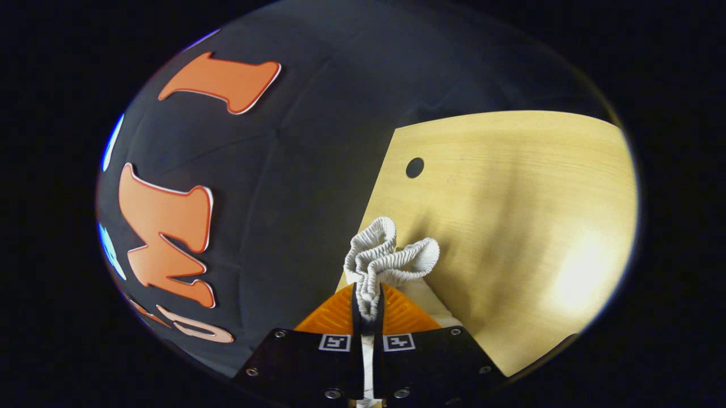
closer: the spot at pixel (324, 118) or the spot at pixel (509, 188) ... The spot at pixel (509, 188).
the spot at pixel (280, 262) distance to camera ... 16.4 in.
closest to lens, the spot at pixel (254, 101) or the bunched elastic waistband @ (385, 255) ... The bunched elastic waistband @ (385, 255).
